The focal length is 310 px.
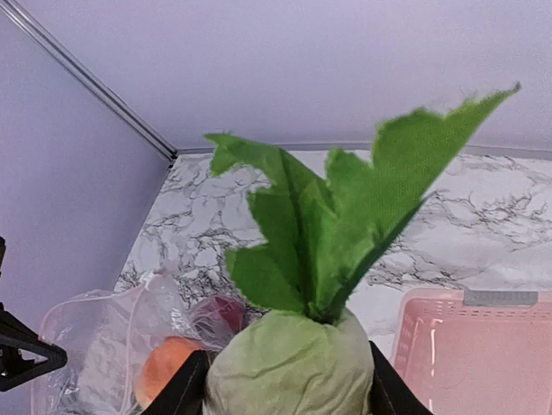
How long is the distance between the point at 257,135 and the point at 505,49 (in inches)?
19.59

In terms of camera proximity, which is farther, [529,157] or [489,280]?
[529,157]

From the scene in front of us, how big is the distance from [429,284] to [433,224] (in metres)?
0.09

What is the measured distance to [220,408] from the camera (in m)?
0.07

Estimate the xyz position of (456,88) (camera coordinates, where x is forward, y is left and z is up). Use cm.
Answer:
(35.0, -24.5, 15.9)

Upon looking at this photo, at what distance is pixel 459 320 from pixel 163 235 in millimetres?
600

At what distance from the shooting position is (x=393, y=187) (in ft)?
0.23

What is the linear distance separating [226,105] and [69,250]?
50.4 cm

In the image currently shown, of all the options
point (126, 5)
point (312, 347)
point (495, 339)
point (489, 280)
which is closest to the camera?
point (312, 347)

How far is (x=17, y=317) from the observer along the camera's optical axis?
1.680ft

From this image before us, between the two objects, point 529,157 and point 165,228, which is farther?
point 165,228

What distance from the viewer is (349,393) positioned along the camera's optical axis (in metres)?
0.07

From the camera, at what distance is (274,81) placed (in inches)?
19.15

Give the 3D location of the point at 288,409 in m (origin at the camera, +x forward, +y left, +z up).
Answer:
(0.061, -0.003, -0.046)

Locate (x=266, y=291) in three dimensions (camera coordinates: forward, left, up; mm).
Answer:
(70, 2, -19)

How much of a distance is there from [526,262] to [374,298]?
0.21m

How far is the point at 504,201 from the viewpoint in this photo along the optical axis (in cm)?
34.9

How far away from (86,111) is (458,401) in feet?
2.98

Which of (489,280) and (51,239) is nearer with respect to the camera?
(489,280)

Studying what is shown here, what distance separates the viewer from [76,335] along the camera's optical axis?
8.39 inches

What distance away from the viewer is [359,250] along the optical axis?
7.1 centimetres

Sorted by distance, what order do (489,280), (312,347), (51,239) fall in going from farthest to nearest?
(51,239)
(489,280)
(312,347)

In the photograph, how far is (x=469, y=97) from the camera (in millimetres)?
352
